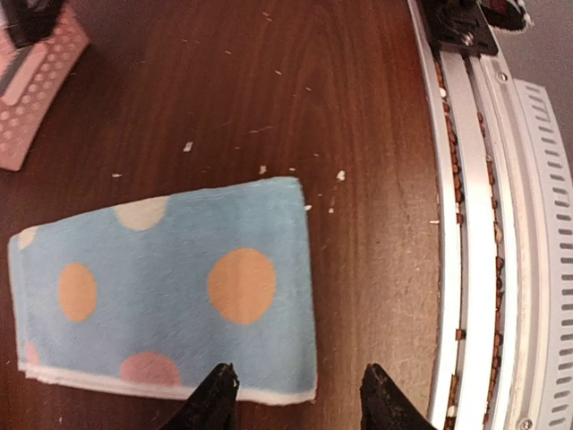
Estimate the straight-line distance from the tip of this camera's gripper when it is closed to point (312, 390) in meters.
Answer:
0.085

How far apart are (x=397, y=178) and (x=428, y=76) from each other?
102mm

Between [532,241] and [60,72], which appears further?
[60,72]

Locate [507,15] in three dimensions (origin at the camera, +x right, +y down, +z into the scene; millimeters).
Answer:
(240, -234, 224)

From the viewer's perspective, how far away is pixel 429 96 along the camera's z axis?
0.207 meters

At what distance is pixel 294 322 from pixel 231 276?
0.158 feet

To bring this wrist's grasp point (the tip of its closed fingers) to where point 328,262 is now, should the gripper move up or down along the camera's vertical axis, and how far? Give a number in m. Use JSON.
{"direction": "up", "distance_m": 0.030}

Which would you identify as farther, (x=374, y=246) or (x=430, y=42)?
(x=430, y=42)

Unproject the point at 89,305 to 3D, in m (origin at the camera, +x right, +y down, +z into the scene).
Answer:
(-0.147, 0.059, 0.178)

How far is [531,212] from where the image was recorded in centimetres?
17.2

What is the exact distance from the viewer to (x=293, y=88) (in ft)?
0.722

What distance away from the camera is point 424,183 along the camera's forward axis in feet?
0.623

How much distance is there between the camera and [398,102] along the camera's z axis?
0.208 m

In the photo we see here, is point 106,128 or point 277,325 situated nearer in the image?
point 277,325

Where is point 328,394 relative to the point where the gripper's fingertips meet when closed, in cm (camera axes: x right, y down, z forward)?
(2.0, 5.0, 6.9)

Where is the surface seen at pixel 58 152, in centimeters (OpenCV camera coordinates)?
(-24.0, -7.3, 23.7)

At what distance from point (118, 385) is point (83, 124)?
0.796ft

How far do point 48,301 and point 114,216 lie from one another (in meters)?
0.093

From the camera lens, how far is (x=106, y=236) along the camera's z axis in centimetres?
18.9

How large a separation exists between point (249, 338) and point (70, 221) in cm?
17.2

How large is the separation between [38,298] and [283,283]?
20.3cm

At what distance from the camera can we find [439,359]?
0.160 meters

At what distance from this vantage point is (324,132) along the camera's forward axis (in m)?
0.207

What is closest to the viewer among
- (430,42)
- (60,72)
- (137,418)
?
(137,418)

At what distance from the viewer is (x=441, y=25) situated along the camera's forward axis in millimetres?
214

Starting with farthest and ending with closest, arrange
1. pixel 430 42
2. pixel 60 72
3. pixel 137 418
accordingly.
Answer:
pixel 60 72, pixel 430 42, pixel 137 418

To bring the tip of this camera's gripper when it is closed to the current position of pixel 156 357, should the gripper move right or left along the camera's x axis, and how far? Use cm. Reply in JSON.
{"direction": "left", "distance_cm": 8.9}
